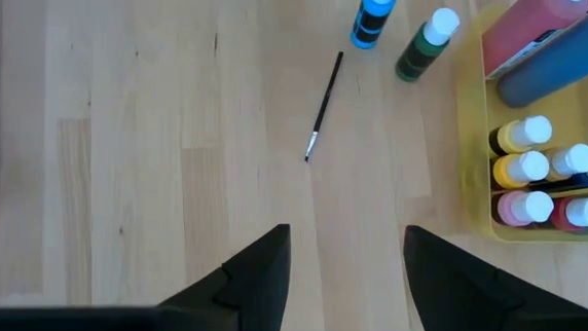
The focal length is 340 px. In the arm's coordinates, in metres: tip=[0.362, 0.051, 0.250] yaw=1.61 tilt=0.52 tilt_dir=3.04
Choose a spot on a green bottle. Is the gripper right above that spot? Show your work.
Green bottle: at (430, 41)
Spot straight below the gripper: (310, 238)
Offset right in the image ≈ 0.111 m
Offset up in the image ≈ 0.191 m
Image right, in the arm's axes = (cos(yaw), sin(yaw)) = (cos(1.61), sin(1.61)) = (-0.039, 0.999)
Image up, in the arm's axes = (-sin(yaw), cos(yaw)) = (-0.999, -0.039)
Move = offset right · image right + offset up · image up = 0.111 · (-0.039, 0.999) + 0.191 · (-0.999, -0.039) = (-0.195, 0.103) m
Target = tip + move = (0.362, 0.051) + (-0.195, 0.103) = (0.167, 0.154) m
Length of the move = √((-0.195)² + 0.103²) = 0.221 m
Lined up (within 0.02 m)? 0.221 ≥ 0.02, so no
